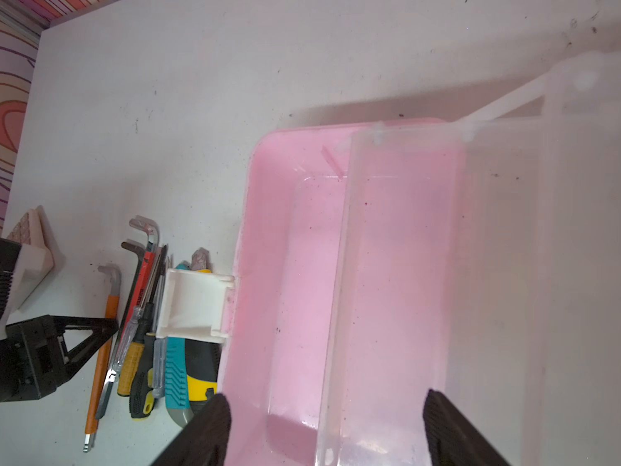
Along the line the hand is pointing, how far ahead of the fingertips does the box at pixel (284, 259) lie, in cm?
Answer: 18cm.
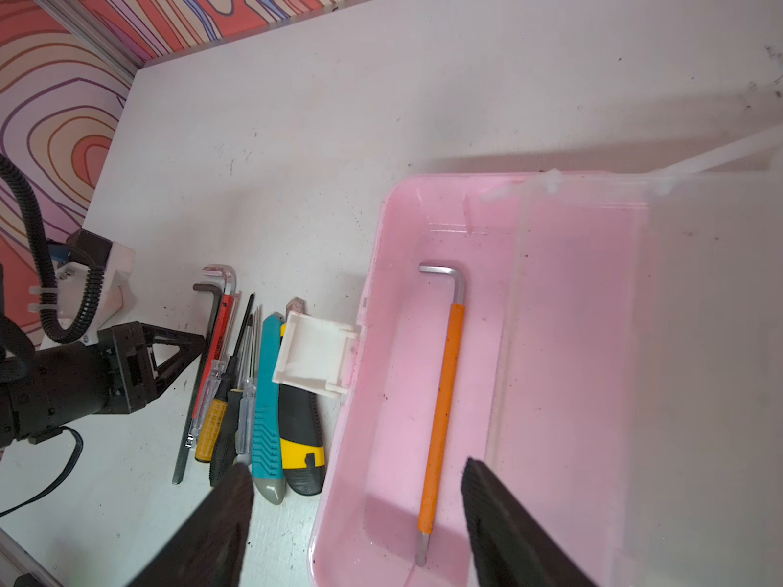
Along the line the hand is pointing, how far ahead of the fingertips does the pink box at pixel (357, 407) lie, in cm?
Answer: 11cm.
